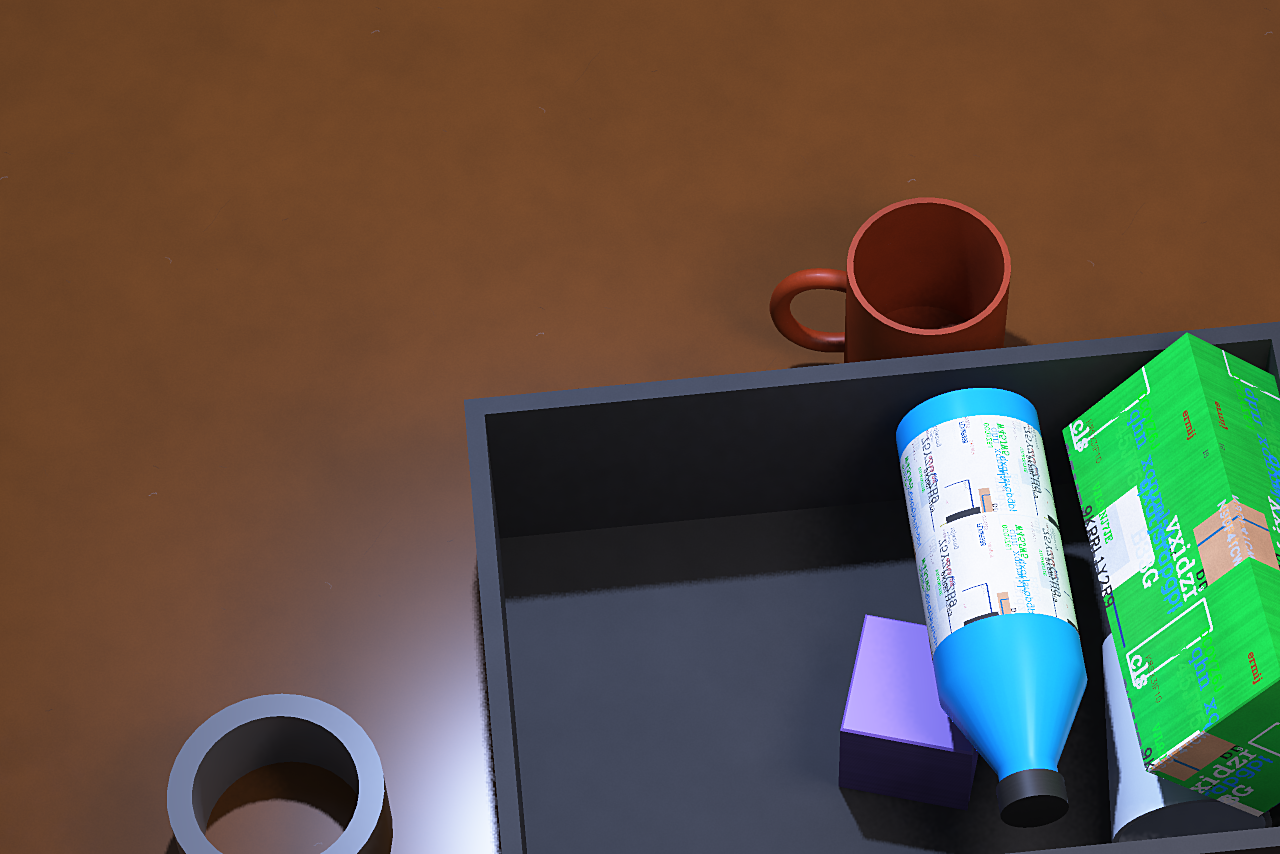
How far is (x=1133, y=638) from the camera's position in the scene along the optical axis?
174.0cm

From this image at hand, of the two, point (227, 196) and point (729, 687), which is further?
point (227, 196)

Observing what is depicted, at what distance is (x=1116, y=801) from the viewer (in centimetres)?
177.2

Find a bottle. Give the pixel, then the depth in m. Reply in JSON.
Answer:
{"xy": [995, 589], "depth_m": 1.738}

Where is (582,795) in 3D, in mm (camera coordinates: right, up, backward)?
(-27, -171, -1833)

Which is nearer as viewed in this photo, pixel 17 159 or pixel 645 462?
pixel 645 462

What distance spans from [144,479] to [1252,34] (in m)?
0.616

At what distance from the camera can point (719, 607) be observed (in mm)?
1881

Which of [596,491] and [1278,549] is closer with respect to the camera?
[1278,549]

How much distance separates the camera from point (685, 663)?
186.6 cm

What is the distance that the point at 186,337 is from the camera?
1970mm

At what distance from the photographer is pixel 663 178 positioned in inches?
79.17

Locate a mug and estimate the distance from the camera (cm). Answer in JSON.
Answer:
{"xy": [910, 286], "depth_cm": 194.6}

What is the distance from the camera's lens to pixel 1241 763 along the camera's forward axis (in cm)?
170.9

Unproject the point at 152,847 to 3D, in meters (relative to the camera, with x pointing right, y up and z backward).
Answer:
(-0.226, -0.195, -1.829)

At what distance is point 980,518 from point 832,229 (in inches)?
10.94

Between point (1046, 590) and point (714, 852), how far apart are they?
0.204m

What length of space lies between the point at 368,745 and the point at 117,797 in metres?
0.131

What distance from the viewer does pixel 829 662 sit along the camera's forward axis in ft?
6.116
